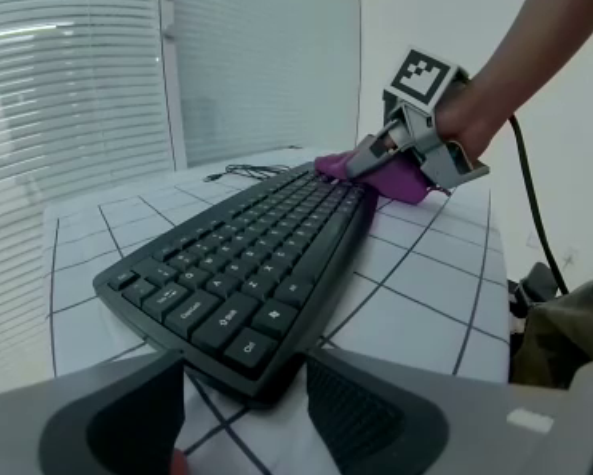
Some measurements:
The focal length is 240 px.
### I'd like the distance from the camera to the keyboard @ <251, 264>. Round it. Don't use digits.
Sixteen centimetres.

### Judging by depth only, is point <74, 35> nearer to the viewer than point <240, 123>? Answer yes or no.
Yes.

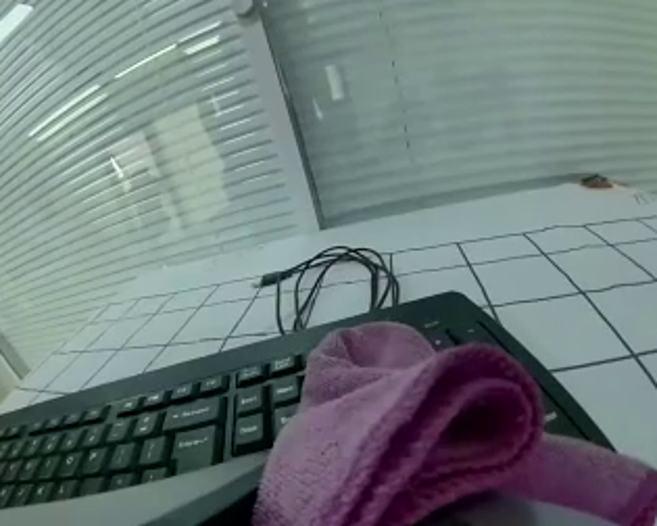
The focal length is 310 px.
### I'd like the distance from the camera to the keyboard @ <128, 431>. Round it. Don't use digits.
Fourteen centimetres.

### Judging by depth only, is point <295, 142> nearer to the viewer than the cloth @ <399, 431>? Answer yes or no.
No.

